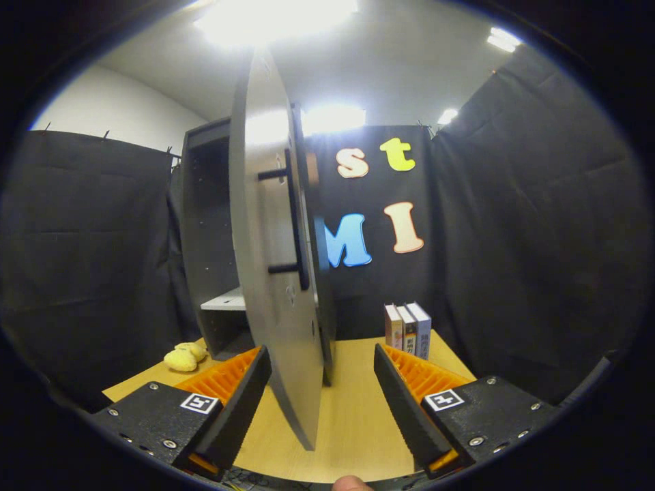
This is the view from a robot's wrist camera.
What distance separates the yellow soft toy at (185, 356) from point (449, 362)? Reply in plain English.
It's about 34.3 inches.
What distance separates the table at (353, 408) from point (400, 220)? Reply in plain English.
It's about 39.6 inches.
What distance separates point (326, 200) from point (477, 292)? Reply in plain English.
It's about 37.1 inches.
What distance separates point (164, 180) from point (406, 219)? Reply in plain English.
It's about 59.9 inches.
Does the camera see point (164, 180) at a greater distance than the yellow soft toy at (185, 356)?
yes
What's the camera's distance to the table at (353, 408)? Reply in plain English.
Close to 16.2 inches.
